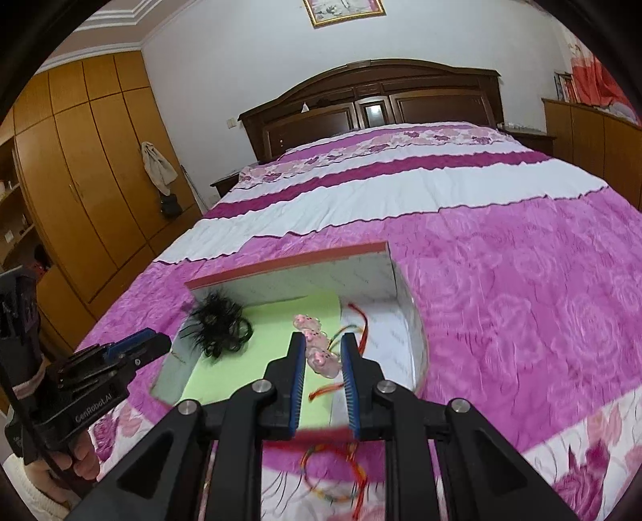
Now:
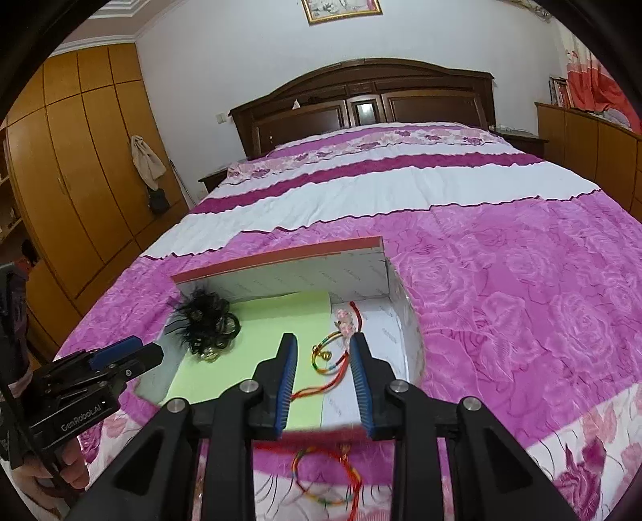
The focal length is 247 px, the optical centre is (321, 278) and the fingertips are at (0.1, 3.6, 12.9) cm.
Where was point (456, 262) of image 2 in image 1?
[463, 264]
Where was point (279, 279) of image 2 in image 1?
[290, 284]
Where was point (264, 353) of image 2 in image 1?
[276, 354]
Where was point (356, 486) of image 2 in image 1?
[361, 484]
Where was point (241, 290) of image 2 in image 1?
[253, 295]
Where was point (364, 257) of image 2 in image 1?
[371, 261]
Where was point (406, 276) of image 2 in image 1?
[414, 279]
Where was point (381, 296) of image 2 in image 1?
[390, 299]
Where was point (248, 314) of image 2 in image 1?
[260, 318]
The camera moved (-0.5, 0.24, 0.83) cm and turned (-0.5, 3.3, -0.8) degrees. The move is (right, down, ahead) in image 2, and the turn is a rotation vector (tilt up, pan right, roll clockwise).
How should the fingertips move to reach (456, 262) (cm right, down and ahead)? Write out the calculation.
Match in image 1: (463, 264)
Lens distortion: too large to triangulate
Estimated depth ≈ 27.5 cm
Right of the camera ≈ 16.8 cm
Down from the camera ≈ -2.0 cm
From the fingertips = (right, down, depth) - fingertips = (16.8, -2.0, 27.5) - (0.1, 3.6, 12.9) = (16.7, -5.6, 14.6) cm
Would the fingertips close on that exact spot? no
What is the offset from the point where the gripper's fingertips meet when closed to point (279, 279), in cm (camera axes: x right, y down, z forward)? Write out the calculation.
Match in image 1: (290, 284)
Lens distortion: small
Corrected for the turn = (290, 284) rotated by (0.5, -3.3, 0.8) degrees = (275, 281)
Disparity in x = 275 - 279 = -4 px, too small to triangulate
Estimated depth ≈ 27.0 cm
Right of the camera = (x - centre x) × depth / focal length = (279 - 321) × 27.0 / 247 = -4.6 cm
Down from the camera = (y - centre y) × depth / focal length = (279 - 278) × 27.0 / 247 = 0.1 cm
From the fingertips = (right, down, depth) - fingertips = (-4.6, 0.1, 27.0) - (0.1, 3.6, 12.9) = (-4.7, -3.5, 14.1) cm
Would the fingertips close on that exact spot? no
